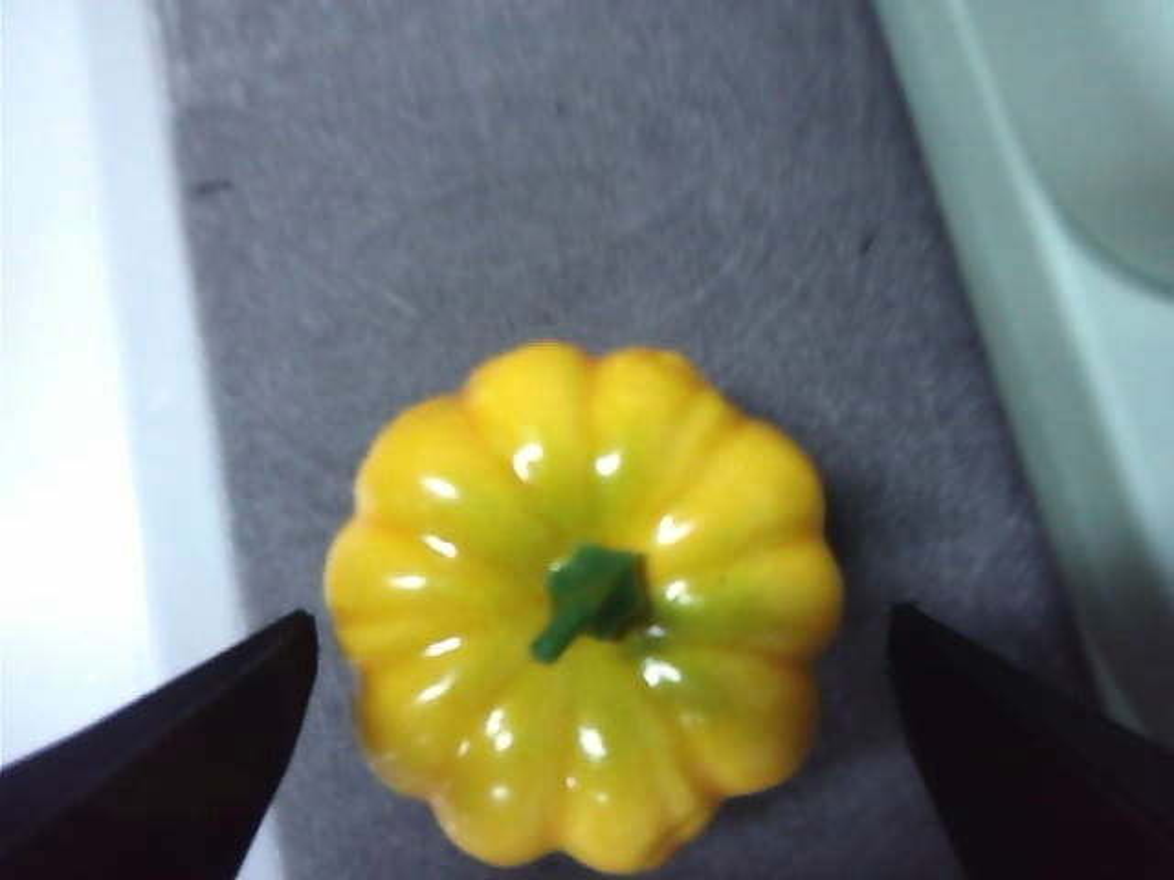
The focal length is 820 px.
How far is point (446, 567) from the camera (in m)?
0.114
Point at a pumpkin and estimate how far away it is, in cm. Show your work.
Pixel: (584, 596)
Opposite edges: (326, 591), (837, 622)
Apparent size = √((837 - 326)² + (622 - 591)²) = 512 px
True size ≈ 7.3 cm
Distance from the camera = focal length × true size / apparent size = 820 × 7.3 / 512 = 11.7 cm
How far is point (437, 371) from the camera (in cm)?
17.4
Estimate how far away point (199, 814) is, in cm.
9.3
